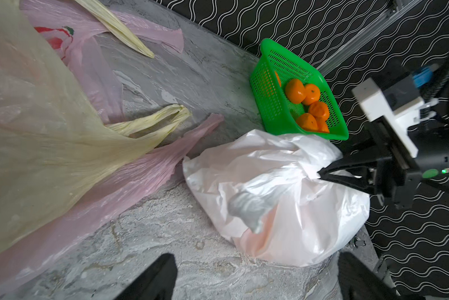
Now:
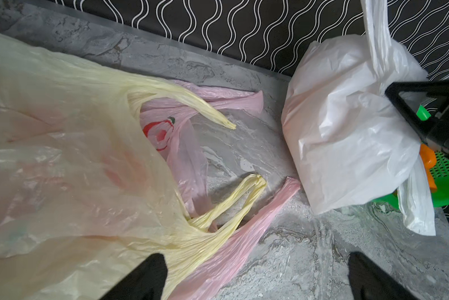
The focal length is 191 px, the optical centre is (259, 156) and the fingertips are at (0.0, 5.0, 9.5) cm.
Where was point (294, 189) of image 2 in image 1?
[218, 122]
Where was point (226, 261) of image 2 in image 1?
[151, 168]
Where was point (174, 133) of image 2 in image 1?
[74, 45]
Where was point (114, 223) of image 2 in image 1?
out of view
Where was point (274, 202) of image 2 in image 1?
[199, 127]
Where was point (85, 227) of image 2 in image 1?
out of view
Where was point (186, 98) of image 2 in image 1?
[85, 0]
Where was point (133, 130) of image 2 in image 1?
[11, 16]
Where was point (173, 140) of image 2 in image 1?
[73, 52]
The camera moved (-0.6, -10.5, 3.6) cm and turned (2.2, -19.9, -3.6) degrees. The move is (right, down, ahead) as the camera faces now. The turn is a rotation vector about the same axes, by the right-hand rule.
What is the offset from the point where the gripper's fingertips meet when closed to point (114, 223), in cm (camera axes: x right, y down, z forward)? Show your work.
Match in image 1: out of view, so can't triangulate
Estimated depth ≈ 18.7 cm
Right of the camera ≈ -14.2 cm
Down from the camera ≈ 6.1 cm
From the fingertips = (right, down, depth) − fingertips = (-14.2, 6.1, 18.7) − (0.0, 5.0, 9.5) = (-14.2, 1.1, 9.2) cm
If I closed now, would that point be between the fingertips? no
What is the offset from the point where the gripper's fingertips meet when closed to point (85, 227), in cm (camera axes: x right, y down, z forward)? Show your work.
Match in image 1: out of view, so can't triangulate
Estimated depth ≈ 17.5 cm
Right of the camera ≈ -16.0 cm
Down from the camera ≈ 6.1 cm
From the fingertips = (right, down, depth) − fingertips = (-16.0, 6.1, 17.5) − (0.0, 5.0, 9.5) = (-16.0, 1.1, 8.0) cm
If I closed now, would that point be between the fingertips? no
